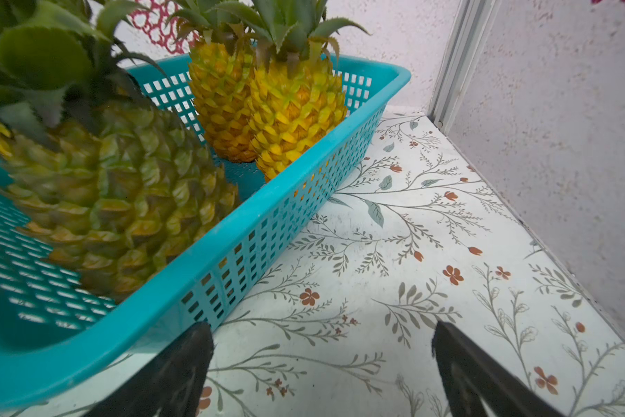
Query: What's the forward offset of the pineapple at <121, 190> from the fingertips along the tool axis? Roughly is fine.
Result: 0.03 meters
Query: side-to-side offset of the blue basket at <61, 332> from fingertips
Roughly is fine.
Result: Left: 0.11 meters
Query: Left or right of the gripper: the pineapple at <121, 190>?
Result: Left
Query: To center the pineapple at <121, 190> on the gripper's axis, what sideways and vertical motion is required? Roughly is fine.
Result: Left: 0.09 meters and up: 0.05 meters
